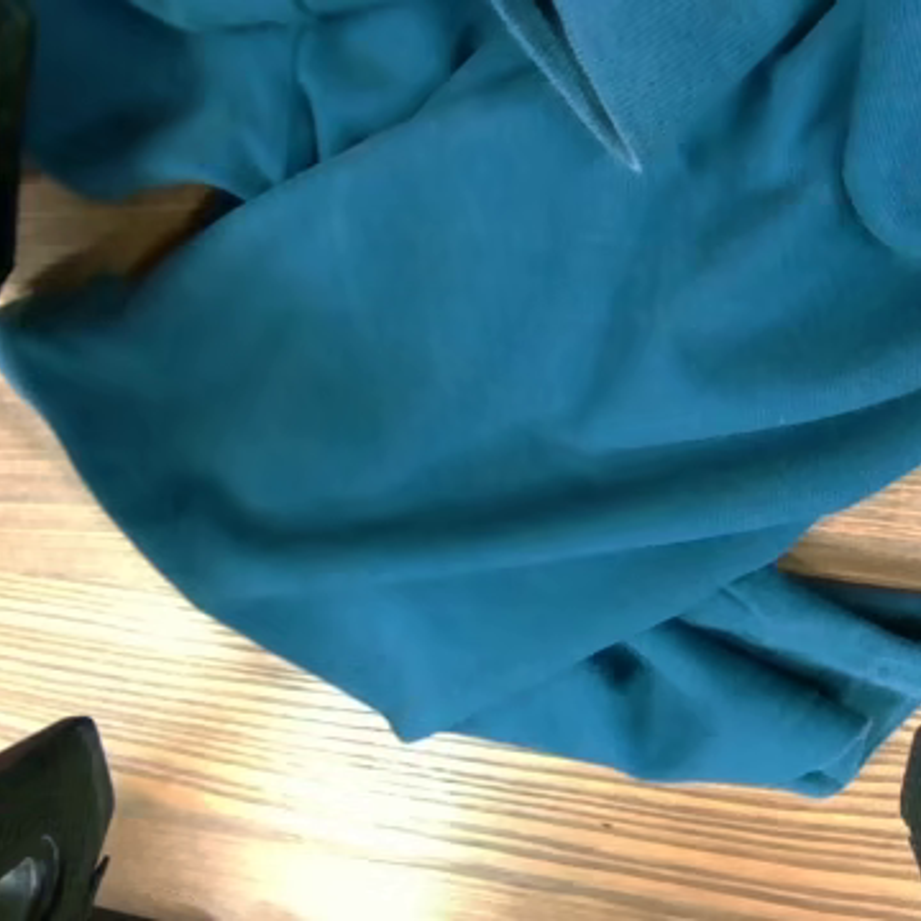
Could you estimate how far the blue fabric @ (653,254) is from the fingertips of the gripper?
0.165 meters.
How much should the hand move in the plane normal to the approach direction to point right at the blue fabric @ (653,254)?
Right: 0.035 meters, up: 0.028 meters.
